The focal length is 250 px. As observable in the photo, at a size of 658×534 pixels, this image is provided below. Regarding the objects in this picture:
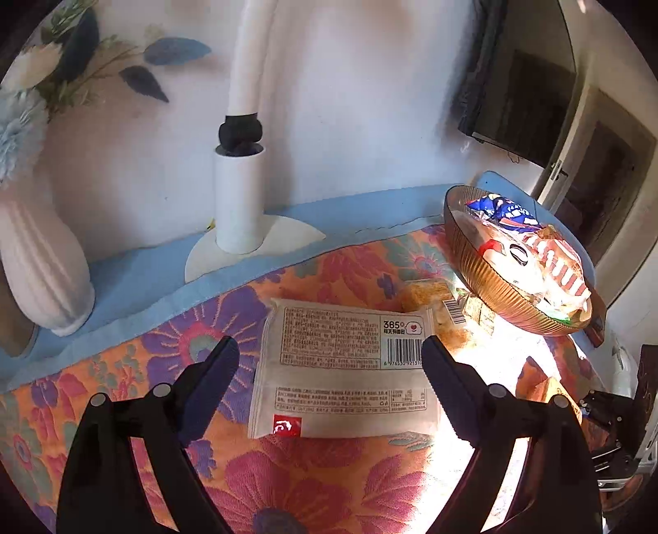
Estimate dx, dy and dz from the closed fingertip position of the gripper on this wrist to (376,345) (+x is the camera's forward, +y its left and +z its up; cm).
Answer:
(3.3, -3.2, -1.5)

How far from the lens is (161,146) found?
0.620ft

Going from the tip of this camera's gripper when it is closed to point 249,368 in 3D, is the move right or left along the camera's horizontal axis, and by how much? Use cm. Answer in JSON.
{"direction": "left", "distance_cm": 5.6}

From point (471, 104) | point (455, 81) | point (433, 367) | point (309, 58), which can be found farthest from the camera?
point (455, 81)

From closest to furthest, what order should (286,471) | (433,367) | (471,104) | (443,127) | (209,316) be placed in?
(433,367) → (286,471) → (209,316) → (471,104) → (443,127)

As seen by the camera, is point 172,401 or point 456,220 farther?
point 456,220

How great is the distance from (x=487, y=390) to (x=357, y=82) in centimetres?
33.9

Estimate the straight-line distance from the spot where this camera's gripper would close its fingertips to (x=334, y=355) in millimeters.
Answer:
32

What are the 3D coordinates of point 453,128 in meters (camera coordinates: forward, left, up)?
(0.417, -0.256, 0.293)

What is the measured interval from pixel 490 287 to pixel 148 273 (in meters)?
0.348

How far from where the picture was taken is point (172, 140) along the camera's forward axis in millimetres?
192

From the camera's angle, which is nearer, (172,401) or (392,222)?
(172,401)

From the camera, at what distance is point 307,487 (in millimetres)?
118

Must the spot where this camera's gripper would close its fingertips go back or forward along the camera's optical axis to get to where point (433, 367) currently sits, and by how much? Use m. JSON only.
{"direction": "back", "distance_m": 0.035}

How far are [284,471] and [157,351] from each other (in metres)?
0.126

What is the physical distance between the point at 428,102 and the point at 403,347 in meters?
0.398

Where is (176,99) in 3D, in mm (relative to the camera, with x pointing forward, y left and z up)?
(164, 142, 160)

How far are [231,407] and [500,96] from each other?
516mm

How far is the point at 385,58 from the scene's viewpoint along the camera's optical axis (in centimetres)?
24.3

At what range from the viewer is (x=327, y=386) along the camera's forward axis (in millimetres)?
146

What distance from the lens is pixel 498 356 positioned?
0.707 feet

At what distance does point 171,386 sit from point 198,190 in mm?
240

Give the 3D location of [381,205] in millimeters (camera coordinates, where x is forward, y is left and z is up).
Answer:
(401, -85, 108)

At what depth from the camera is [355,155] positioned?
1.146 ft

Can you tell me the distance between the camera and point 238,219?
217 mm

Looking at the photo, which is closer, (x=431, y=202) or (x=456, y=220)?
(x=456, y=220)

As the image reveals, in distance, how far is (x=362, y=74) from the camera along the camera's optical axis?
0.251 metres
